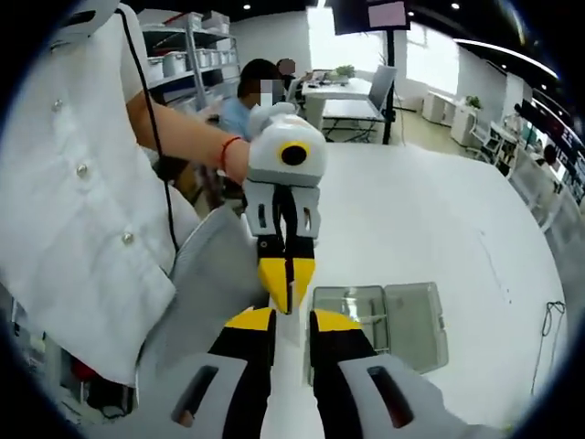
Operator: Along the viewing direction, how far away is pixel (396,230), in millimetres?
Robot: 408 mm.
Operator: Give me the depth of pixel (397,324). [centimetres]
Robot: 24.8 cm.
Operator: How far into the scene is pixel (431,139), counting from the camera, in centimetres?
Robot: 248.3 cm.
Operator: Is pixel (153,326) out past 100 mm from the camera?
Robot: Yes.
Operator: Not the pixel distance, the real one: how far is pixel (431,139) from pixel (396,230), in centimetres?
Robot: 334.4 cm.
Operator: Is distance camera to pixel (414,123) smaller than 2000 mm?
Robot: No.
